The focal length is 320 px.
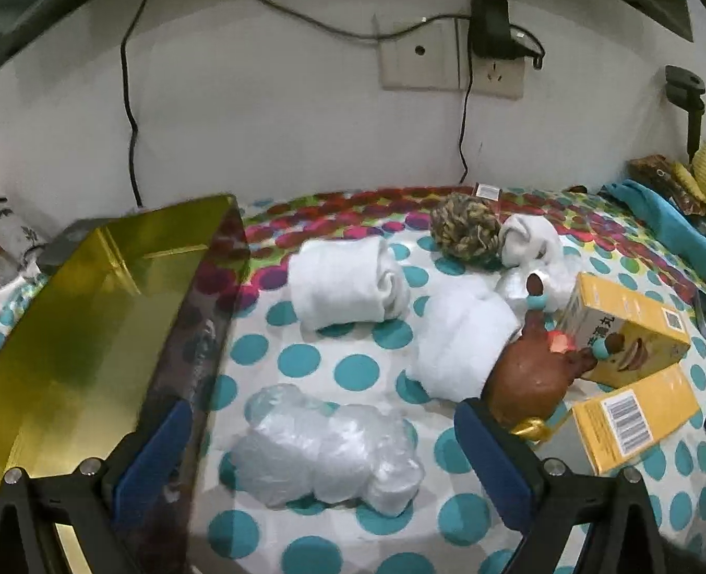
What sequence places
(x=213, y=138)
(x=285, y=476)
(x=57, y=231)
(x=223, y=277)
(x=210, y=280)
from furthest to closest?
1. (x=57, y=231)
2. (x=213, y=138)
3. (x=223, y=277)
4. (x=210, y=280)
5. (x=285, y=476)

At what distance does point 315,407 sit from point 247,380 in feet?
0.23

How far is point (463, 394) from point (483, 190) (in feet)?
0.72

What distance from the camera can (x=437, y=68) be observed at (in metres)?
0.27

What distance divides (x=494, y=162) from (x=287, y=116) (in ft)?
0.81

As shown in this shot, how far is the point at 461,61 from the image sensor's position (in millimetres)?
264

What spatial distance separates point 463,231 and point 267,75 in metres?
0.24

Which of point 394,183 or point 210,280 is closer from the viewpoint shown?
point 210,280

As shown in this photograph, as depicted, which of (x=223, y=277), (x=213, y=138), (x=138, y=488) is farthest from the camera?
(x=213, y=138)

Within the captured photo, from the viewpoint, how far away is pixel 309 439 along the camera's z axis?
0.333 feet

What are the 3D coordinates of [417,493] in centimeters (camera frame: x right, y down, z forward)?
(3.0, 8.9, 11.6)

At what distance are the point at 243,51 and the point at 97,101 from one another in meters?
0.19

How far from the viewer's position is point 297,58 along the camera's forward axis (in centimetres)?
26.0

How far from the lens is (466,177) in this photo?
14.05 inches

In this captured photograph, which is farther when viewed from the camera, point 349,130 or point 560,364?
point 349,130

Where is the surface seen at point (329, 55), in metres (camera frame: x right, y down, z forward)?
(-0.017, -0.234, 0.261)

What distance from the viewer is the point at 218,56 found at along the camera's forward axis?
0.25 m

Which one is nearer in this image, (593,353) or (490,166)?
(593,353)

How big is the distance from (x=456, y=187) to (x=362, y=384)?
27.9 centimetres

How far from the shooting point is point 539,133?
12.55 inches

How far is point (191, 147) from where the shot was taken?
305 mm

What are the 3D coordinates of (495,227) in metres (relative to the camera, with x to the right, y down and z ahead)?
(0.103, -0.043, 0.212)

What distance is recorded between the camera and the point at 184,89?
0.26 m
